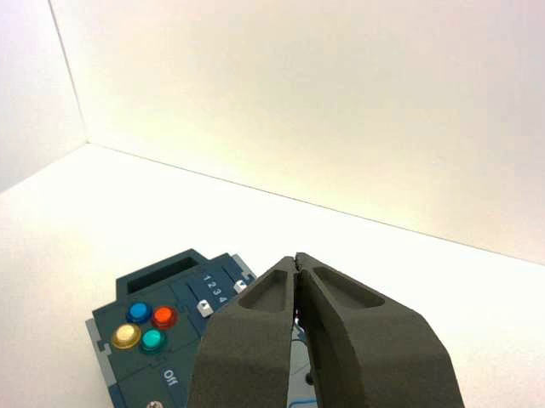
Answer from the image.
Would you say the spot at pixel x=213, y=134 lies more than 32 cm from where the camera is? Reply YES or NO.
YES
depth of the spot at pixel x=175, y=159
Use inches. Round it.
Approximately 35 in.
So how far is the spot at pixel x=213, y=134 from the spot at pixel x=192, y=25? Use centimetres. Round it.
I'd say 22 cm.
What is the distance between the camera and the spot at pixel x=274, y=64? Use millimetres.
The depth is 665 mm.
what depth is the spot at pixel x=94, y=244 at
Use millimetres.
Roughly 677 mm.
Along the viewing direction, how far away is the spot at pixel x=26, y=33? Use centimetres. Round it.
I'd estimate 76 cm.
